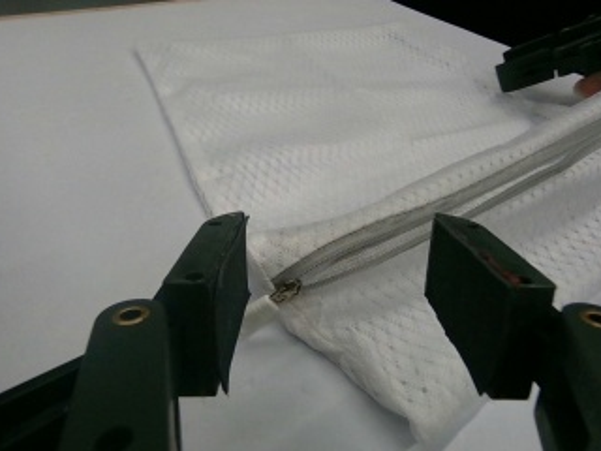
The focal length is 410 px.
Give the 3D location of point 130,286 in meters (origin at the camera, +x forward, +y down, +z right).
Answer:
(0.168, 0.025, -0.070)

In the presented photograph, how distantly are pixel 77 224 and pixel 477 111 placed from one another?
29.4cm

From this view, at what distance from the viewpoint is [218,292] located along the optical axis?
0.07m

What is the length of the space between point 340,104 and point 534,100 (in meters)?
0.18

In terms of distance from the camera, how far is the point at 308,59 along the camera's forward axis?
0.35m

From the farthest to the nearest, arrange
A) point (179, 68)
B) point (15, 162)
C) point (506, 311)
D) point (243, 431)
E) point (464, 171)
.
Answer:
point (179, 68) > point (15, 162) > point (464, 171) > point (243, 431) > point (506, 311)

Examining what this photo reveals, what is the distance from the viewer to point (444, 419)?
141 mm

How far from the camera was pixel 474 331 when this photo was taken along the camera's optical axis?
0.08 meters

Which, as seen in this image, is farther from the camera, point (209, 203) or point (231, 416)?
point (209, 203)

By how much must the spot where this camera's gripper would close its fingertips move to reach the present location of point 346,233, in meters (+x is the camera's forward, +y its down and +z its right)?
(0.036, -0.004, 0.008)

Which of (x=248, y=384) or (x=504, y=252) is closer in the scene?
(x=504, y=252)

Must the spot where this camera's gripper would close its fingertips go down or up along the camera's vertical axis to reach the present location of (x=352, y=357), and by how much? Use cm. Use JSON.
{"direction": "down", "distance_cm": 4.1}

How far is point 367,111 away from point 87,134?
0.19 meters

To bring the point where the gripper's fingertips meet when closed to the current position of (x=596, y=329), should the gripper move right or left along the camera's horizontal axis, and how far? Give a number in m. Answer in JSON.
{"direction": "right", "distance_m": 0.036}

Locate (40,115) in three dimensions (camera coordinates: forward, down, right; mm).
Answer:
(248, -68, -160)

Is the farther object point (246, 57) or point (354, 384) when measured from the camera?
point (246, 57)

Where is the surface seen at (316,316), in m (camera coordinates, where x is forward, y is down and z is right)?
(0.160, 0.036, 0.006)

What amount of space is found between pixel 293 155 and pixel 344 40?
21.1cm

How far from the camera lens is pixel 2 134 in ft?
0.76

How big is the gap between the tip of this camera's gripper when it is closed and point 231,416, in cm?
6.8

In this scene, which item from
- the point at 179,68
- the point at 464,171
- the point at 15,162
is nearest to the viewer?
the point at 464,171

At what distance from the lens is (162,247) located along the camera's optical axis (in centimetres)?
18.5

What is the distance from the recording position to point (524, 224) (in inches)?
7.64

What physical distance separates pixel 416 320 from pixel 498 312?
3.84 inches

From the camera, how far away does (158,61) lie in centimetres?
31.7

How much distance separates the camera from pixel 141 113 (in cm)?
26.3

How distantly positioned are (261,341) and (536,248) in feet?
0.45
